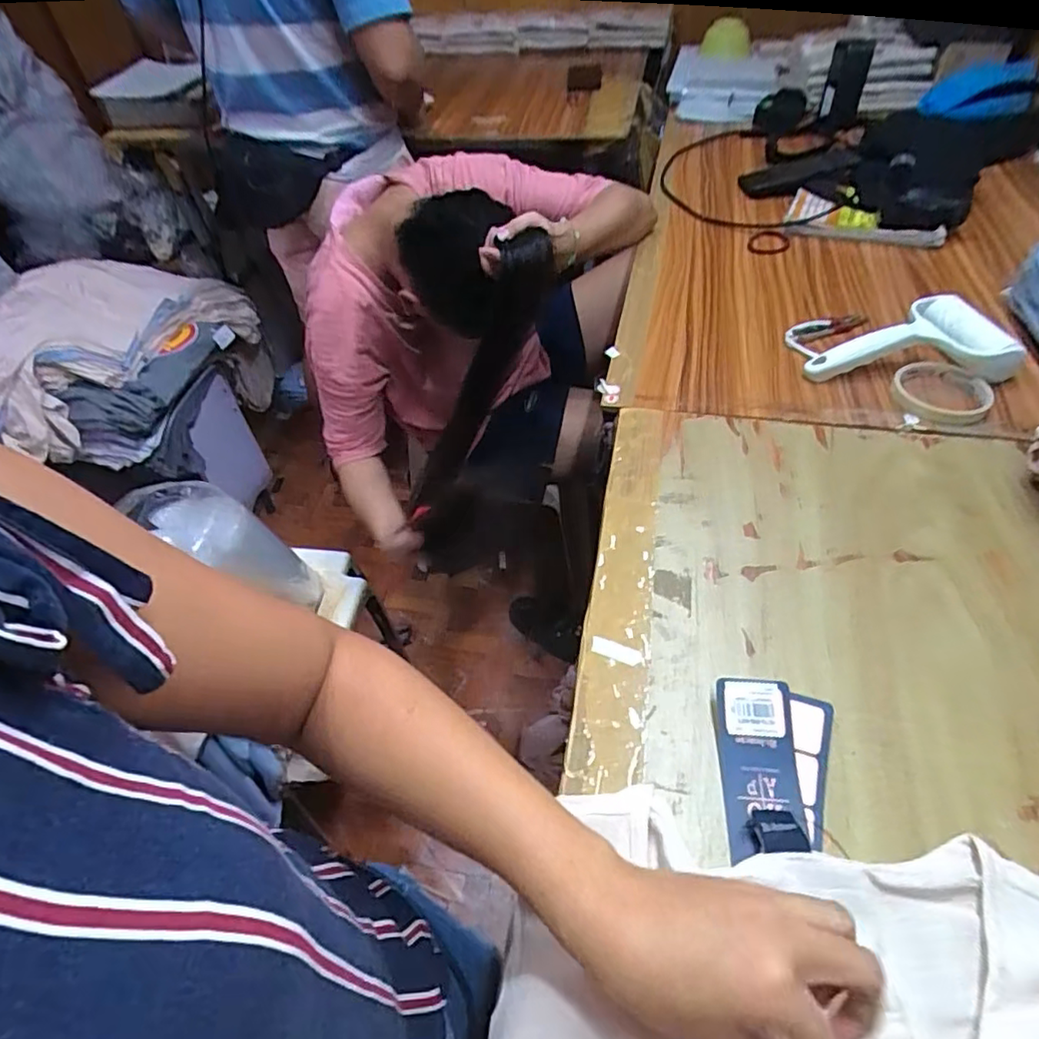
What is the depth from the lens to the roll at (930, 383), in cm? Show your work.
Edge pixels: (891, 381), (993, 404)
Actual size across the line of sight ≈ 10.3 cm
Size in the image = √((993 - 891)² + (404 - 381)²) = 105 px
Focal length ≈ 600 px
Depth = focal length · actual size / size in the image = 600 · 10.3 / 105 = 58.9 cm
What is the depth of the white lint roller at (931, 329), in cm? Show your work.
Edge pixels: (806, 362), (1024, 363)
Actual size across the line of sight ≈ 22.8 cm
Size in the image = √((1024 - 806)² + (363 - 362)²) = 218 px
Depth = focal length · actual size / size in the image = 600 · 22.8 / 218 = 62.8 cm
